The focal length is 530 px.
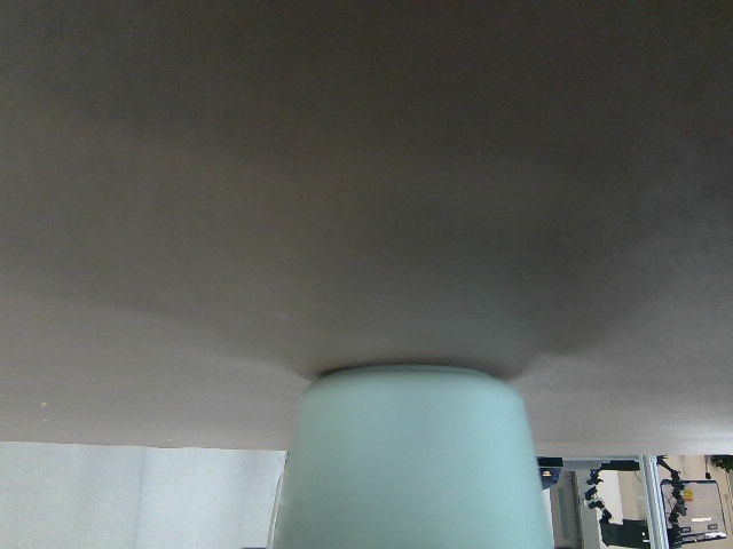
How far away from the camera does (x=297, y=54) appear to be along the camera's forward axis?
35mm

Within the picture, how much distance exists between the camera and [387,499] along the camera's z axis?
95 mm

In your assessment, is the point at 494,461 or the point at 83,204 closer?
the point at 83,204

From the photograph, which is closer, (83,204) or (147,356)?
(83,204)

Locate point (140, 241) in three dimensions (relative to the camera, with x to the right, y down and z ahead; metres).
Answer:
(-0.026, -0.004, 0.060)

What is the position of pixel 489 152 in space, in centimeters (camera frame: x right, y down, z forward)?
(1.0, -1.0, 4.2)

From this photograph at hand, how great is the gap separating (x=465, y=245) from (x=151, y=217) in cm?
3.4

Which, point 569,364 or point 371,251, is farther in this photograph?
point 569,364

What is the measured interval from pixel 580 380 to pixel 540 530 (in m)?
0.05

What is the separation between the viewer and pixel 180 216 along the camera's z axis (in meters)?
0.05

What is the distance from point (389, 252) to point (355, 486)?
55mm

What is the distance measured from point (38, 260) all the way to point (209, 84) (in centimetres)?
4.3

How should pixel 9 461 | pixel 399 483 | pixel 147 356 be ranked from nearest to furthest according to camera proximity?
1. pixel 399 483
2. pixel 147 356
3. pixel 9 461

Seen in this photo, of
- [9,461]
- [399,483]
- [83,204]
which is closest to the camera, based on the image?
[83,204]

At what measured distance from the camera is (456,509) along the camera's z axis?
0.10 meters

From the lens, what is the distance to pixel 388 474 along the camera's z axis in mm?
98

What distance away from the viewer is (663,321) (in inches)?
3.45

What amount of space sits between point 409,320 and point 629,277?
1.36 inches

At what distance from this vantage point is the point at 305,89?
0.122 feet

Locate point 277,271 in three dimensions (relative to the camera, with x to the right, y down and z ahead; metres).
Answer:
(-0.011, -0.001, 0.069)

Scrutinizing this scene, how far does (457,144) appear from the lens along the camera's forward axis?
4.2 centimetres

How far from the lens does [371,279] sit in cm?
7.1

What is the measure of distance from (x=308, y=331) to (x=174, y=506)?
1.34 metres
